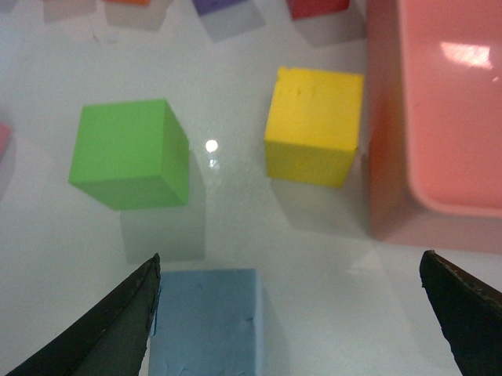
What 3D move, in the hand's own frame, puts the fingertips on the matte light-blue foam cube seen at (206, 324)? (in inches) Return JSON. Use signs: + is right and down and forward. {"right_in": -1.2, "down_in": 2.8, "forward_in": 1.2}
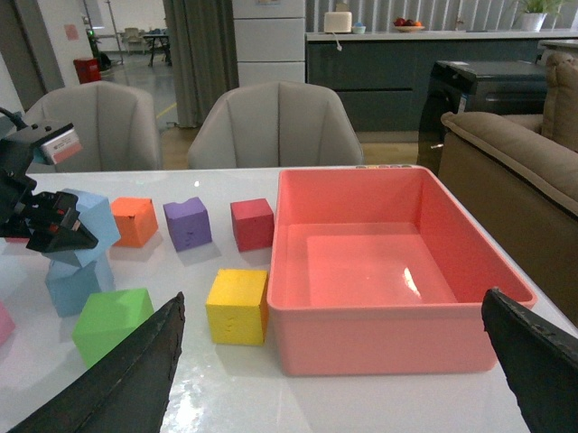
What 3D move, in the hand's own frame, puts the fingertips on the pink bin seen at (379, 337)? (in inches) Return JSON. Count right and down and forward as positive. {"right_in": 3.0, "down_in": 7.6, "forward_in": 6.3}
